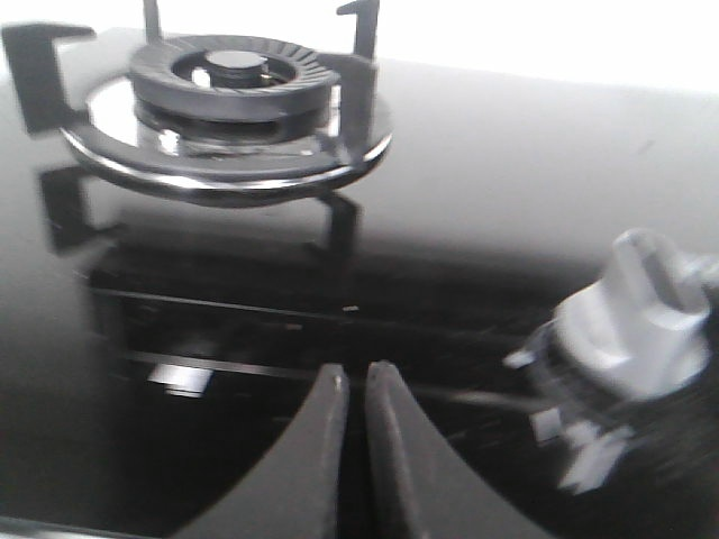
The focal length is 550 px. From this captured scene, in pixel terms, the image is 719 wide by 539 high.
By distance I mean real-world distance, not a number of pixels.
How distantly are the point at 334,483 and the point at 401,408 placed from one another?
0.022 m

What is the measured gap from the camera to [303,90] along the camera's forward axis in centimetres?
30.3

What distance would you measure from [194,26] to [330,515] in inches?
23.68

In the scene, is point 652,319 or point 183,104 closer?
point 652,319

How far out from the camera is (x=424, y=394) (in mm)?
176

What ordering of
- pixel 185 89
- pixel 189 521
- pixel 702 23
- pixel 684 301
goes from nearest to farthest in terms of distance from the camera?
pixel 189 521, pixel 684 301, pixel 185 89, pixel 702 23

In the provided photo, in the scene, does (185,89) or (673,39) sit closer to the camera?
(185,89)

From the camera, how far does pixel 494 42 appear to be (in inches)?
22.86

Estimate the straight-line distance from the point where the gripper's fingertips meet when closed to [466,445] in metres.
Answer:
0.060

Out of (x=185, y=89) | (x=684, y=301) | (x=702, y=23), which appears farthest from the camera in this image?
(x=702, y=23)

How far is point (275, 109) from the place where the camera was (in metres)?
0.296

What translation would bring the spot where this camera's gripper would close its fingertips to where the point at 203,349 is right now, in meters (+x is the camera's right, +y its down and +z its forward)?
(-0.053, 0.002, 0.074)

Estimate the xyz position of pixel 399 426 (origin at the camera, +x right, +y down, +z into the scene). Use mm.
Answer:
(6, 28, 87)

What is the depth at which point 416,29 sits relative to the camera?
0.577 metres

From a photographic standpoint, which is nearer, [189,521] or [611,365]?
[189,521]

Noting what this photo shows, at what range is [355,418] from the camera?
0.166m

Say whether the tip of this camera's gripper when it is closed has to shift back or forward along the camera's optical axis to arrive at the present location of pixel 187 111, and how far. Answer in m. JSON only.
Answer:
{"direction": "forward", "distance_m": 0.174}

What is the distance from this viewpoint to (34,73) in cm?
28.3

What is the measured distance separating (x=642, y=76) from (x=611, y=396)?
0.451 m

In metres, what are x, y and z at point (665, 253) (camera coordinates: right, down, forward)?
(0.096, 0.002, 0.176)

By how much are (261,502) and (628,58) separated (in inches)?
24.76

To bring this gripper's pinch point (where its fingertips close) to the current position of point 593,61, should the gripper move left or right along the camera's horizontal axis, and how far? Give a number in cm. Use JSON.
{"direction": "right", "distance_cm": 24.3}

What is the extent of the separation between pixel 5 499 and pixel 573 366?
16.9 centimetres

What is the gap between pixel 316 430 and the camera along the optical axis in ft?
0.277

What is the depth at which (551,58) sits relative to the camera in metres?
0.581

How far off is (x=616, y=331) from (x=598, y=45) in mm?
496

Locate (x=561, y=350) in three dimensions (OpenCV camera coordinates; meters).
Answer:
(0.071, 0.037, 0.195)
